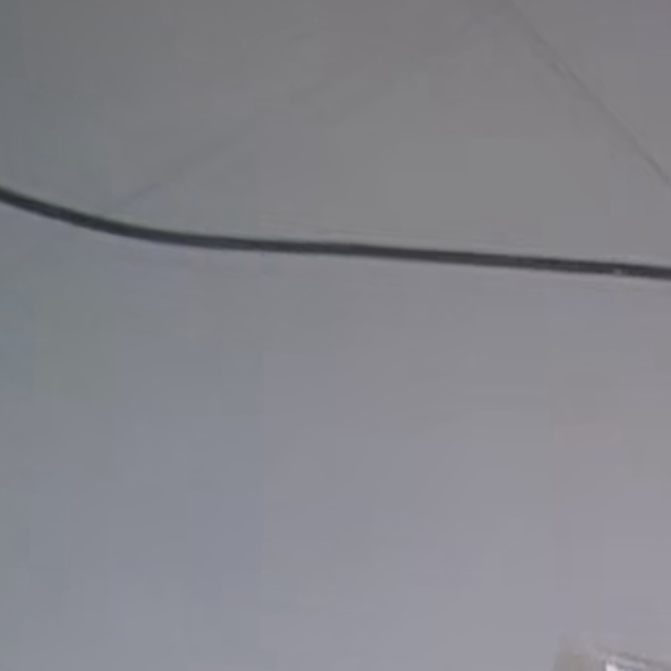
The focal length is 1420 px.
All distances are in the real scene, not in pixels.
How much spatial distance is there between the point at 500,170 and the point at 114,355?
1.489 feet

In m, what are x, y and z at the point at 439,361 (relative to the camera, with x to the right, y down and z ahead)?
(0.110, 0.027, 1.499)

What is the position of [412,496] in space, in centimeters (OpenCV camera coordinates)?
(8.5, 17.8, 156.9)

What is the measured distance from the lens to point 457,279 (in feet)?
4.702

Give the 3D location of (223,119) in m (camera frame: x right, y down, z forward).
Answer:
(-0.105, -0.206, 1.416)

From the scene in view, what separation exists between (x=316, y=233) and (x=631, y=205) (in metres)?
0.309

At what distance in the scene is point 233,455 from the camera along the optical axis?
5.122 feet

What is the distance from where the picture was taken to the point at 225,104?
1.415 m

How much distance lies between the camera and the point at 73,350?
5.007ft

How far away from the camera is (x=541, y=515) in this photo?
1573 millimetres

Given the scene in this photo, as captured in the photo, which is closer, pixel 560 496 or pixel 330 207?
pixel 330 207

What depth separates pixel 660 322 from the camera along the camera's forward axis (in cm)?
143.8

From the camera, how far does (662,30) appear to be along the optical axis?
4.096ft

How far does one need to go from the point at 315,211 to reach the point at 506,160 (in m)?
0.196

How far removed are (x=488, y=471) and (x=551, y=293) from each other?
0.765 ft

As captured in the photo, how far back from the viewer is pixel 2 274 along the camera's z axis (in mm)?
1527

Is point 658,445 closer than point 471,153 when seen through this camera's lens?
No

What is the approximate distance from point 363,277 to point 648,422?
35.1 cm

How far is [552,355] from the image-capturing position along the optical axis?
1.482 meters

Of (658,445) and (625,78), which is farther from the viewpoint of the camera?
(658,445)

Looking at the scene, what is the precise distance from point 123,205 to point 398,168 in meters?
0.284
